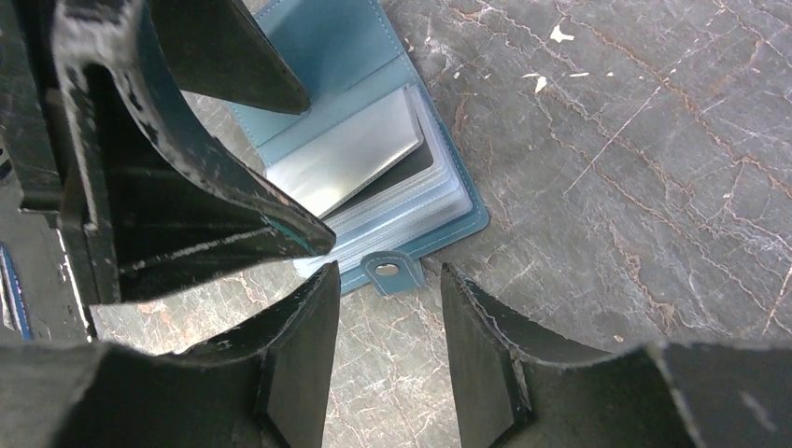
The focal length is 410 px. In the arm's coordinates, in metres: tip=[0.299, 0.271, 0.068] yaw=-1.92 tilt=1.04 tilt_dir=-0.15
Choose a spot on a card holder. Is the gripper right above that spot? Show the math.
Card holder: pixel (333, 39)
Spot straight below the gripper: (422, 271)
Offset right in the image ≈ -0.044 m
Offset up in the image ≈ 0.122 m
Image right, in the arm's axes = (cos(yaw), sin(yaw)) = (cos(-1.92), sin(-1.92)) = (-0.342, -0.940)
Image up, in the arm's axes = (-sin(yaw), cos(yaw)) = (0.940, -0.342)
Move = offset right · image right + offset up · image up = -0.044 · (-0.342, -0.940) + 0.122 · (0.940, -0.342) = (0.130, 0.000) m
New position = tip + move = (0.299, 0.271) + (0.130, 0.000) = (0.429, 0.271) m
Distance to move = √(0.130² + 0.000²) = 0.130 m
Lined up (within 0.02 m)? 0.130 ≥ 0.02, so no
